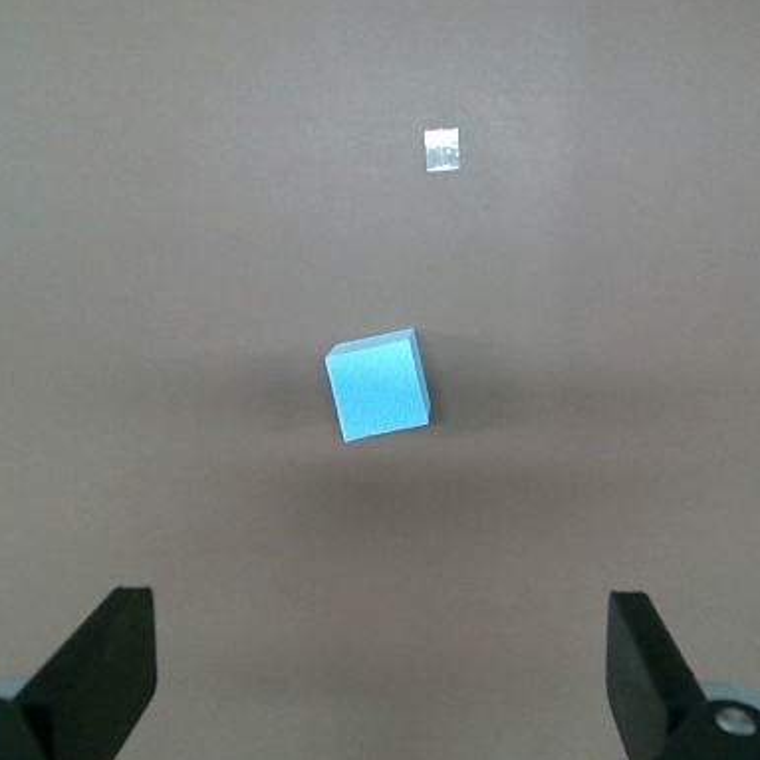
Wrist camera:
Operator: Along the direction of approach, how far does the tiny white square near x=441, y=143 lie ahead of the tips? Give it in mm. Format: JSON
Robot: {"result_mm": 407}
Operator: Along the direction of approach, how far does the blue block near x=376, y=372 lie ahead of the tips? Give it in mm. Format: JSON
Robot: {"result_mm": 362}
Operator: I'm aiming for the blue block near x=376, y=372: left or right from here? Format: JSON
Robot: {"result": "left"}
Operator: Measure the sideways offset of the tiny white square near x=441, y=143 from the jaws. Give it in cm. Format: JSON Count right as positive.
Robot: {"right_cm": 1.6}
